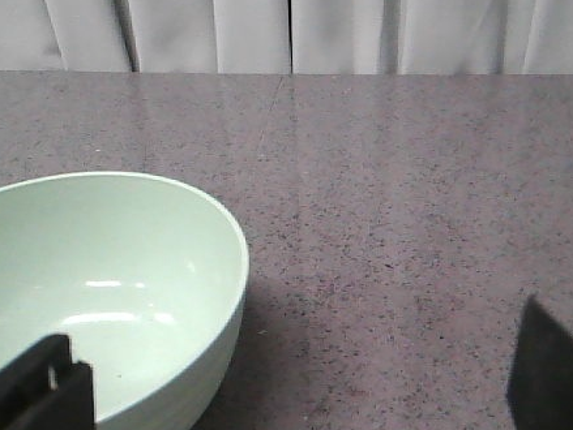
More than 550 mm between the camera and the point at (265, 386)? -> No.
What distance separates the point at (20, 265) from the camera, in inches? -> 15.6 in.
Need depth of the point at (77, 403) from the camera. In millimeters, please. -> 111 mm.
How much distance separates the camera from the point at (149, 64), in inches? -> 31.0 in.
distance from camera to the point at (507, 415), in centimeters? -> 35.5 cm.
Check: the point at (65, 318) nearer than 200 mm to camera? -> No.
